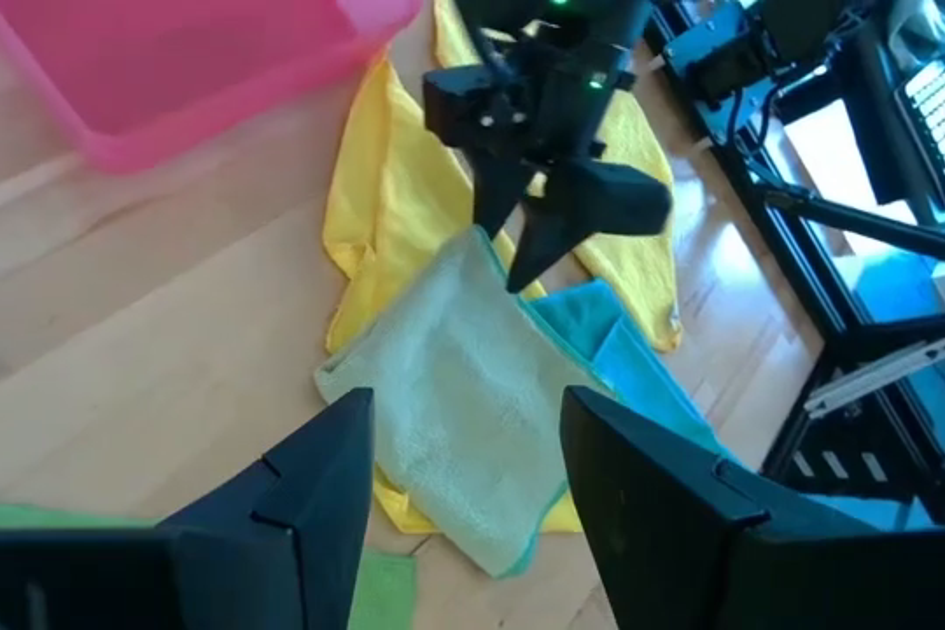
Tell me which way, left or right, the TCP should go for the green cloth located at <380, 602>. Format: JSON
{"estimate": "left"}
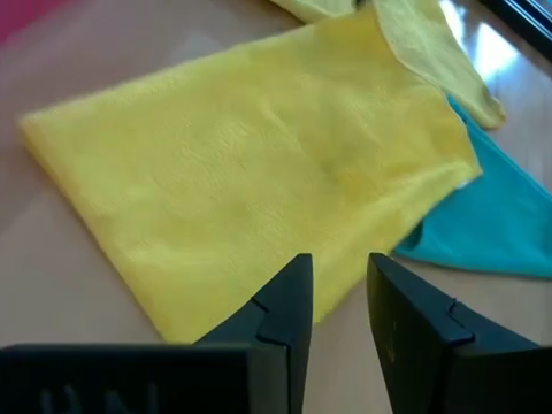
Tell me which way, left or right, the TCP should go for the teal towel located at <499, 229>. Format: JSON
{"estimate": "right"}
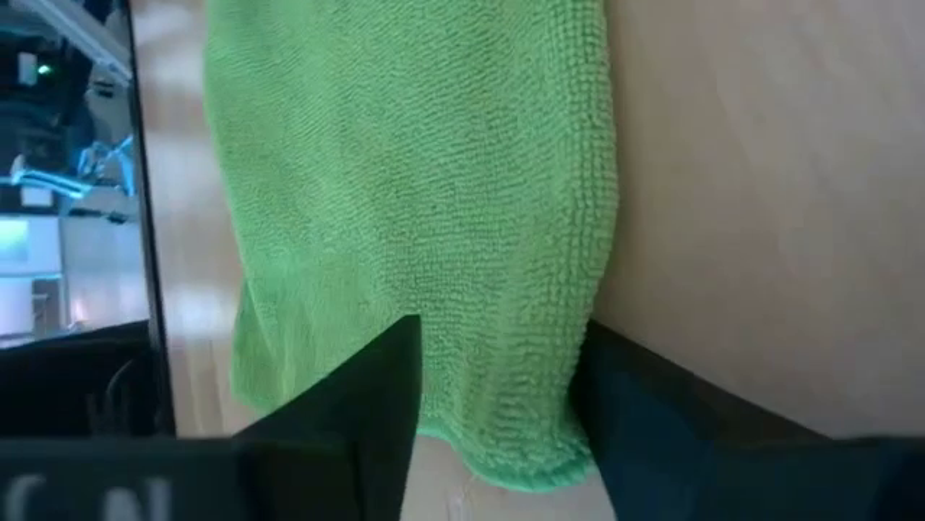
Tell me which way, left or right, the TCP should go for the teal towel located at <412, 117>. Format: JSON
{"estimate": "left"}
